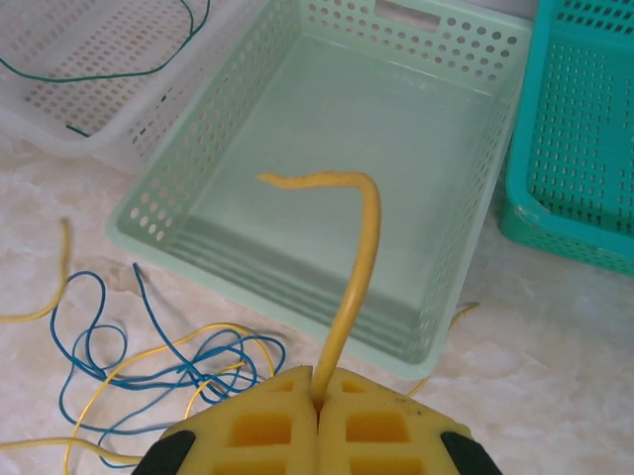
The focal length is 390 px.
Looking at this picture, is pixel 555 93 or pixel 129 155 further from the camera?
pixel 555 93

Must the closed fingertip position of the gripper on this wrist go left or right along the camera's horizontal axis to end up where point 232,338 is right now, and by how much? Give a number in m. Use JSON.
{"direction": "left", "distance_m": 0.074}

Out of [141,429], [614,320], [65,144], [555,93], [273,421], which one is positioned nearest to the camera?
[273,421]

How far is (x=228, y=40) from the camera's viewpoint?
1.126ft

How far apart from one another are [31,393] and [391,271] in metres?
0.323

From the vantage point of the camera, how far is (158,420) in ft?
1.025

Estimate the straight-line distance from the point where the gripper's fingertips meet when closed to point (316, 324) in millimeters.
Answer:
166

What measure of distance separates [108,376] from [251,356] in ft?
0.380

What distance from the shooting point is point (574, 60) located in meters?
0.434

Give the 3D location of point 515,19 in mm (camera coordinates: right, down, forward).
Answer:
(181, -203, 352)

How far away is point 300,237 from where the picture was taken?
36.6 cm

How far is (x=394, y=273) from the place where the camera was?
0.351 m

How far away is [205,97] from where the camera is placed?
0.331 m

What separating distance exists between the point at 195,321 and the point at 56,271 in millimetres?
143

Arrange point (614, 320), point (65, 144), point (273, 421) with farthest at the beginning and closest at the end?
point (614, 320), point (65, 144), point (273, 421)

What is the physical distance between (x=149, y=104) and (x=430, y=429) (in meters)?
0.309

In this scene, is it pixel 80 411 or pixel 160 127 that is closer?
pixel 80 411

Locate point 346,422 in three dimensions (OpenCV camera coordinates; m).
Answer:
(0.005, 0.032, 0.069)

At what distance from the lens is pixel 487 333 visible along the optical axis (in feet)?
1.095

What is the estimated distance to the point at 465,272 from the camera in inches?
10.56

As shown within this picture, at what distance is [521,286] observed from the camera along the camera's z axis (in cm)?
34.8

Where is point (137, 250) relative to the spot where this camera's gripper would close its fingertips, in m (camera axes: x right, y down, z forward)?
(-0.130, -0.029, 0.185)

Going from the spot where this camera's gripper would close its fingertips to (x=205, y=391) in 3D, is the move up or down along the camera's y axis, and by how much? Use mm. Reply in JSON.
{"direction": "down", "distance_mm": 88}

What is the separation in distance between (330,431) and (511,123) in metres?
0.317

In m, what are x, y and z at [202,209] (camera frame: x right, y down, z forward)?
(-0.111, -0.031, 0.377)

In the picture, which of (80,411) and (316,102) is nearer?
(80,411)

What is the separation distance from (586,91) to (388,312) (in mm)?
331
